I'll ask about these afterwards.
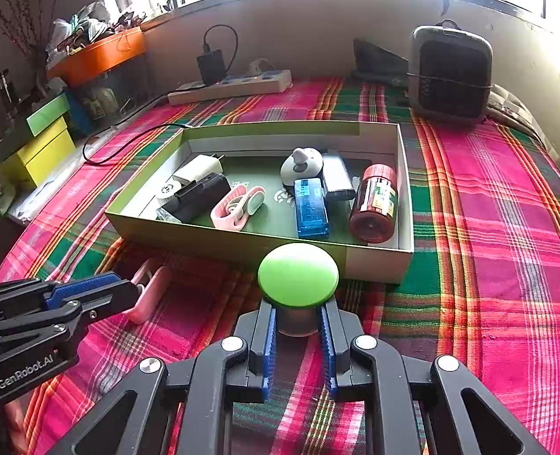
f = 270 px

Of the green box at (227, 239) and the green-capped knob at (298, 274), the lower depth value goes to the green-capped knob.
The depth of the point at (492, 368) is 0.10m.
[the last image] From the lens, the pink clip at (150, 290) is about 0.17m away.
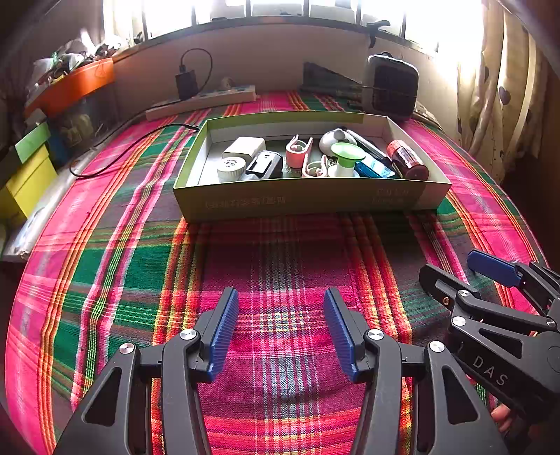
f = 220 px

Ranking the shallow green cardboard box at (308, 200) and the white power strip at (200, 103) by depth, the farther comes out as the white power strip.
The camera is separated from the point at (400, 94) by 0.30m.
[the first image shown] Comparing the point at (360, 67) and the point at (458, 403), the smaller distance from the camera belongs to the point at (458, 403).
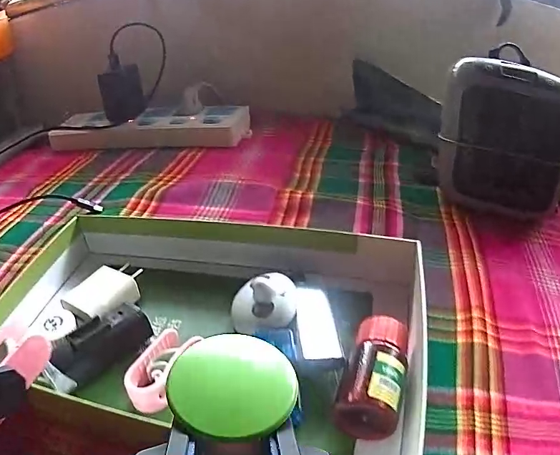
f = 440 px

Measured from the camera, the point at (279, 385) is 0.10m away.
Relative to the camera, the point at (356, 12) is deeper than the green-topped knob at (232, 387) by 0.38m.
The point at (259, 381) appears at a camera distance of 0.10m.
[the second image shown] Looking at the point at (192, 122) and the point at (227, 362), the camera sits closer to the point at (227, 362).
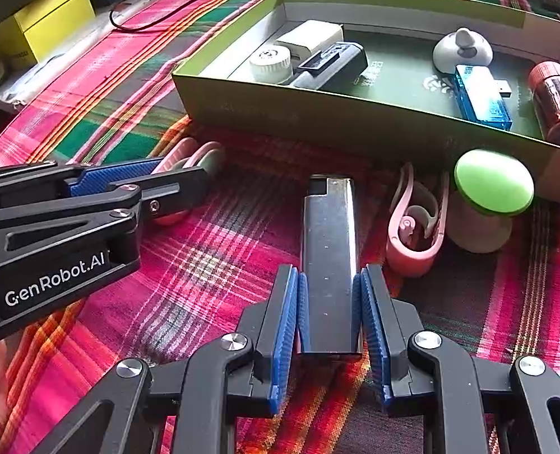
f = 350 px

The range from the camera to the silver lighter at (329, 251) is 0.13m.
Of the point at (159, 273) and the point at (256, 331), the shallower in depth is the point at (256, 331).
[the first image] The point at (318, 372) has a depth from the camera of 0.13m.
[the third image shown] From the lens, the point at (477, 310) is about 0.26m away.
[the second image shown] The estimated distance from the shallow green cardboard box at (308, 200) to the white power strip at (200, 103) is 0.39m.
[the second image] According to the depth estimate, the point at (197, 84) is 0.42m from the camera.
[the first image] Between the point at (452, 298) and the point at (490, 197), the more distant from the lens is the point at (490, 197).
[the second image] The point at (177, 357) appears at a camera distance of 0.06m.
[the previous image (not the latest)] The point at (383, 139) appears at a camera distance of 0.50m.
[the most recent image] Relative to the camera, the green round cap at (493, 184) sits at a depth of 0.11m.
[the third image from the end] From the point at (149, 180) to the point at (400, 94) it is 0.44m.
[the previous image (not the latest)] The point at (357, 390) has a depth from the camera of 0.18m.
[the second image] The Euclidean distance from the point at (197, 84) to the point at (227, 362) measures 0.58m.
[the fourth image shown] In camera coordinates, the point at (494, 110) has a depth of 0.14m.
